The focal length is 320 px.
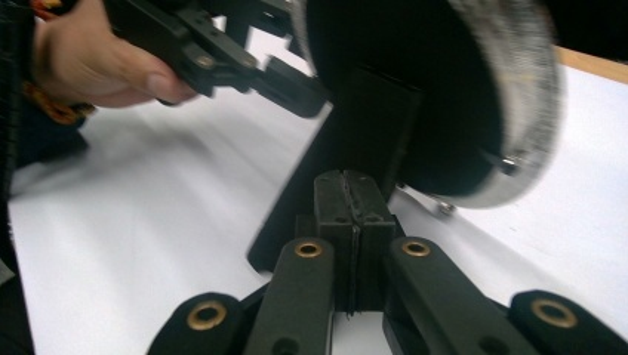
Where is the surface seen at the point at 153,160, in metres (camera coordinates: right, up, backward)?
(-0.131, 0.014, -0.263)

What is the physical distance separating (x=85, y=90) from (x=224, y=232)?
12.7cm

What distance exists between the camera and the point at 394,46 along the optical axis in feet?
0.436

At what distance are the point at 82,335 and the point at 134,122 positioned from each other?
19.6 centimetres

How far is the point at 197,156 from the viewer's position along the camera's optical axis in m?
0.265

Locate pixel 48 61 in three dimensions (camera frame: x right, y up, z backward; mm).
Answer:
(-166, 73, -201)

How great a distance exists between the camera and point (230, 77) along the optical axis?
0.167 m

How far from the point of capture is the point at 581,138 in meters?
0.268

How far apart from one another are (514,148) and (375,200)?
71mm

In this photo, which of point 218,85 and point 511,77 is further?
point 218,85

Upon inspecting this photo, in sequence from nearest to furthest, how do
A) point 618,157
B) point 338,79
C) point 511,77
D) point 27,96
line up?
point 511,77 → point 338,79 → point 27,96 → point 618,157

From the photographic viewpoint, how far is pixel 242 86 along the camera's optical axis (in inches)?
6.85

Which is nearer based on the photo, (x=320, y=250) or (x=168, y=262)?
(x=320, y=250)

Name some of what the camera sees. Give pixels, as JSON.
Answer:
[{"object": "leg", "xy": [310, 170]}]

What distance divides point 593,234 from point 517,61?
0.168 meters

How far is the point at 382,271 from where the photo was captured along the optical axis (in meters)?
0.074

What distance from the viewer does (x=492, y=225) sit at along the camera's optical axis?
210mm

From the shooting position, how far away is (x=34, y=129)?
9.46 inches
